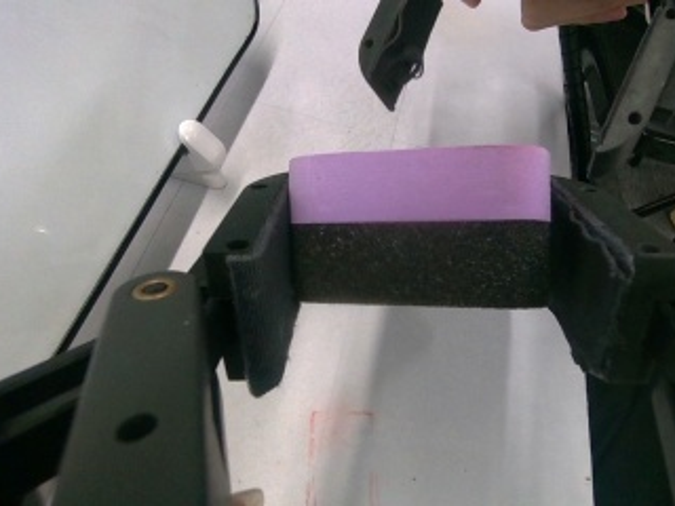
To grasp the purple eraser seen at (481, 184), the gripper must open about 0.015 meters.
The overall length of the purple eraser seen at (481, 184) works out to 0.055 meters.
The depth of the purple eraser seen at (481, 184) is 0.094 meters.
